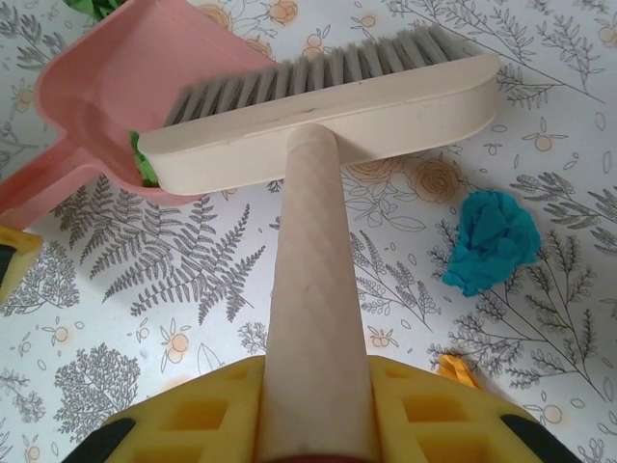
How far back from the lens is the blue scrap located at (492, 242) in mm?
Approx. 197 mm
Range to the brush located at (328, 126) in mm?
Approx. 146 mm
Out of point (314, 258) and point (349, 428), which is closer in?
Point (349, 428)
